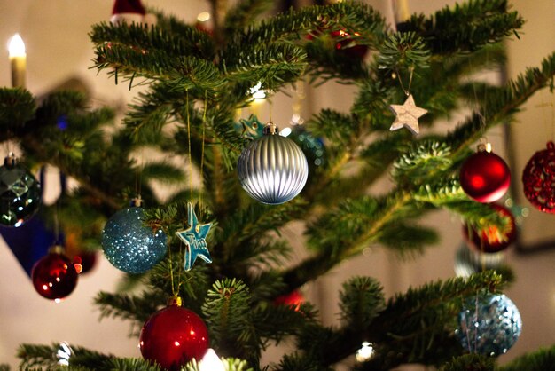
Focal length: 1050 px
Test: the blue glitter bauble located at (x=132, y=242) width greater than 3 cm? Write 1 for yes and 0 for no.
1

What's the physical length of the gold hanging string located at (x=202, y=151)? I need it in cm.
11.4

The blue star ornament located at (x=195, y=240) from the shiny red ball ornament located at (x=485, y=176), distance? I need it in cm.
28.7

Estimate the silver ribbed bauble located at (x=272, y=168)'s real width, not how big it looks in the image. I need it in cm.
6.0

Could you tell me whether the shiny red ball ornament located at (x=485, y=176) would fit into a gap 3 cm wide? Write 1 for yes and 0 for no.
0

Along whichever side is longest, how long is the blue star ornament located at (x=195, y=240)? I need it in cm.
5.8

